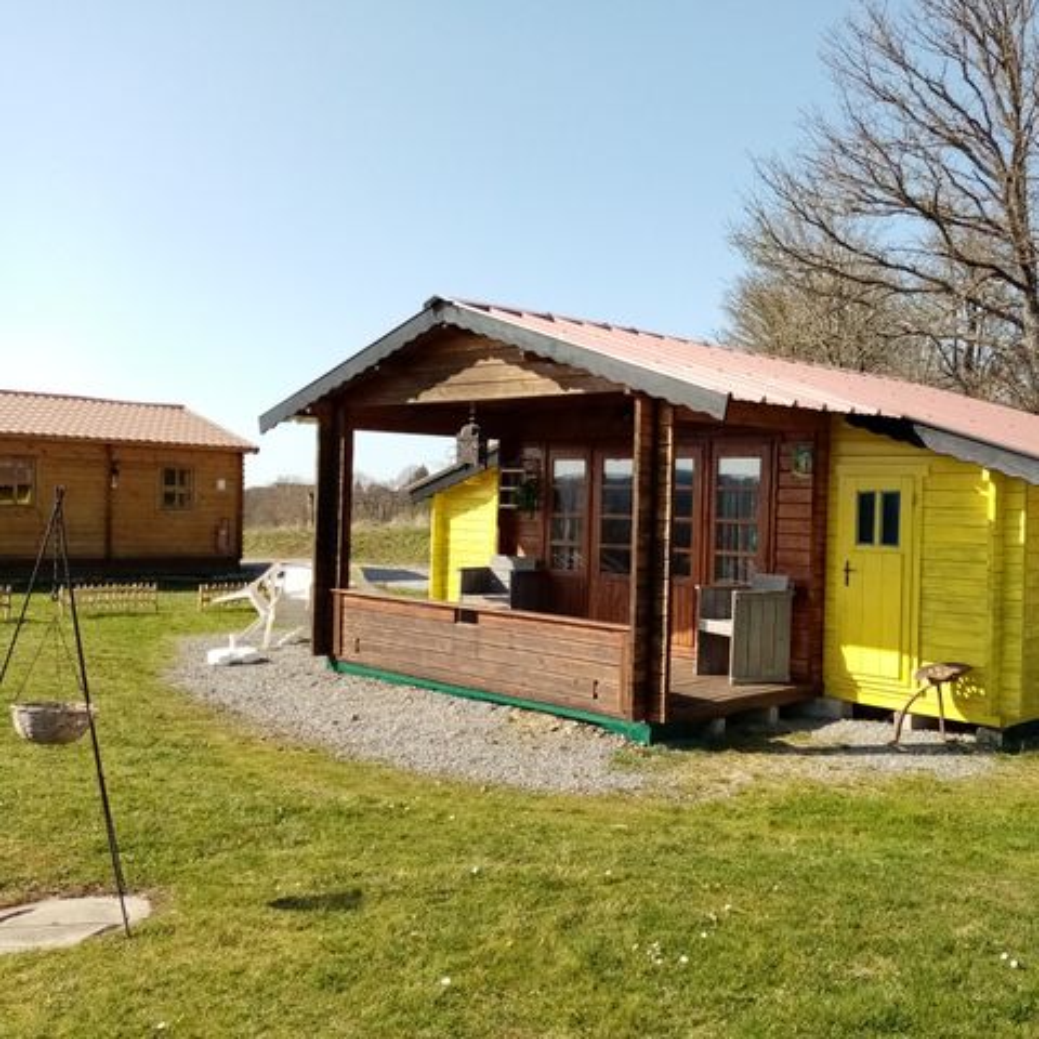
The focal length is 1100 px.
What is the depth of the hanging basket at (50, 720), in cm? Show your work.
Edges: (11, 721), (89, 721)
True span ≈ 36.0 cm
Apparent span = 89 − 11 = 78 px
Distance = focal length × true span ÷ apparent span = 1100 × 36.0 ÷ 78 = 507.7 cm
